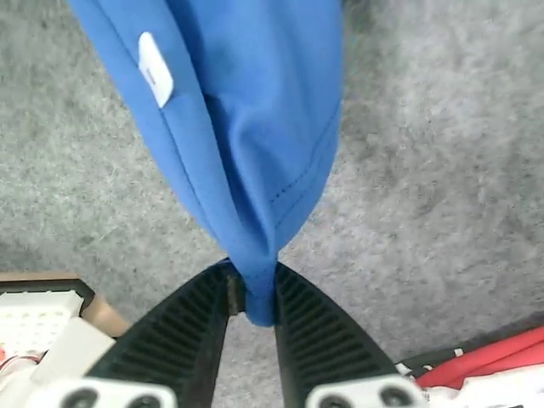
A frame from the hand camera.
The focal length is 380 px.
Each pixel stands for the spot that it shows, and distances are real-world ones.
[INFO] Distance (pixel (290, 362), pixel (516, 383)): 7.9 in
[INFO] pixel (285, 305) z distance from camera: 4.4 in
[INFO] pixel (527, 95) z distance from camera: 7.5 in
